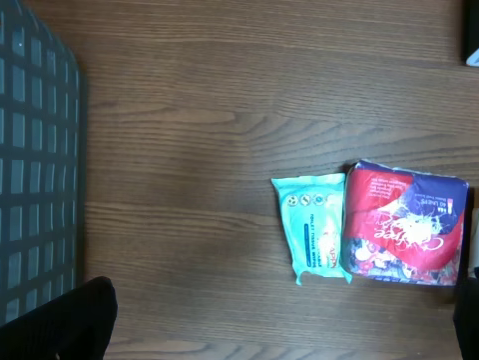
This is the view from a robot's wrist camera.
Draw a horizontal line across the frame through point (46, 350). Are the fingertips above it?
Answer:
yes
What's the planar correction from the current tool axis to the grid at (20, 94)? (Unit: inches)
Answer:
left 8.1 inches / up 0.9 inches
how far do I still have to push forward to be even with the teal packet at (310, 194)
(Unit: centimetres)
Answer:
26.2 centimetres
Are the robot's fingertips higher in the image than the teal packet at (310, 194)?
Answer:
no
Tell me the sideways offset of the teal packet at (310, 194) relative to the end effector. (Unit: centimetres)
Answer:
right 3.6 centimetres
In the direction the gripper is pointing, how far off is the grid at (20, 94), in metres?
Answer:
0.189 metres
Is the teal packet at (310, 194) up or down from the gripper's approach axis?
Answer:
down
